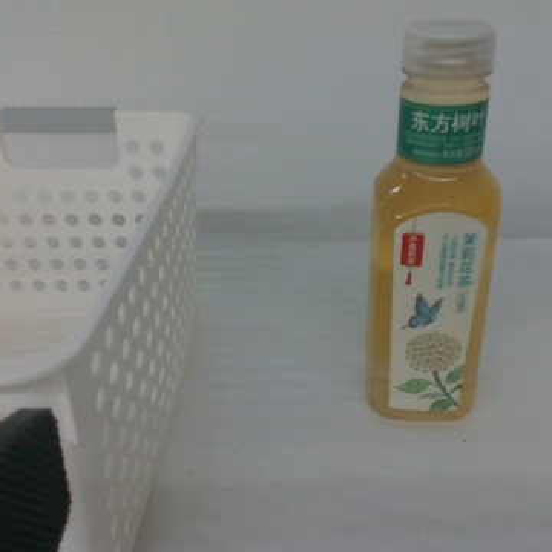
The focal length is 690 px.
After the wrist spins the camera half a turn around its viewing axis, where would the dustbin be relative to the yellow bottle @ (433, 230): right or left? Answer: Right
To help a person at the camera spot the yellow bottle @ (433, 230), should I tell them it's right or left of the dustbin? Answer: Right
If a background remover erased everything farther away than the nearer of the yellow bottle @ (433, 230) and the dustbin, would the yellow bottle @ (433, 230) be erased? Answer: No
